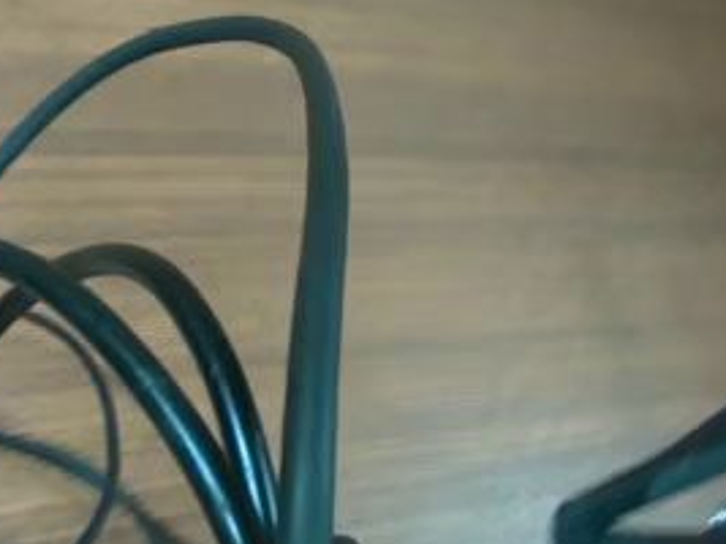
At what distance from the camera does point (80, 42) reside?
15.21 inches

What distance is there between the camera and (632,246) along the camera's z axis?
47.7cm

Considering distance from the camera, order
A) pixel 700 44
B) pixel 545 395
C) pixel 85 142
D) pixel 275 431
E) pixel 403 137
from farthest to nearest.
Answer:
pixel 700 44 → pixel 403 137 → pixel 545 395 → pixel 85 142 → pixel 275 431

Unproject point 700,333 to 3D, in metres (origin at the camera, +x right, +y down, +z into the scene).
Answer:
(0.174, 0.032, 0.469)

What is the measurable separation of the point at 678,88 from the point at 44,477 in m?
0.443

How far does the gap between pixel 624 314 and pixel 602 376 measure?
0.042 metres

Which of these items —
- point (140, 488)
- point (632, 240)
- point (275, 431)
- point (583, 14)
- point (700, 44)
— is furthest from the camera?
point (700, 44)

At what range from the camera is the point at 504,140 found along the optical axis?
0.473 m

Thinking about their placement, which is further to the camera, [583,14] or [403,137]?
[583,14]

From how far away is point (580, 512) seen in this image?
22.7cm

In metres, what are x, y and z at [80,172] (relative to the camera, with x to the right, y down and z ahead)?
(-0.117, -0.041, 0.357)

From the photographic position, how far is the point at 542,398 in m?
0.406

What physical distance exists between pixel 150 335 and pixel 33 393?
1.89 inches

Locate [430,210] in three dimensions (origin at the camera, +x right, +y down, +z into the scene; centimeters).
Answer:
(3.2, -2.9, 42.8)

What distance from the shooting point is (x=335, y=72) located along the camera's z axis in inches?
17.45

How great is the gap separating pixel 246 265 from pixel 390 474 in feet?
0.343

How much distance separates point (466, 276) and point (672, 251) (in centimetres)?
13.9

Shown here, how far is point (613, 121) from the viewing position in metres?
0.518

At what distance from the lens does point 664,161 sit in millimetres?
523

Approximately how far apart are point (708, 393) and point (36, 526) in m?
0.326

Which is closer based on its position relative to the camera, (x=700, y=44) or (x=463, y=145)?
(x=463, y=145)

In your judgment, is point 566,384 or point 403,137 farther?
point 403,137

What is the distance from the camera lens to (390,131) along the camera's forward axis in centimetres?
44.0
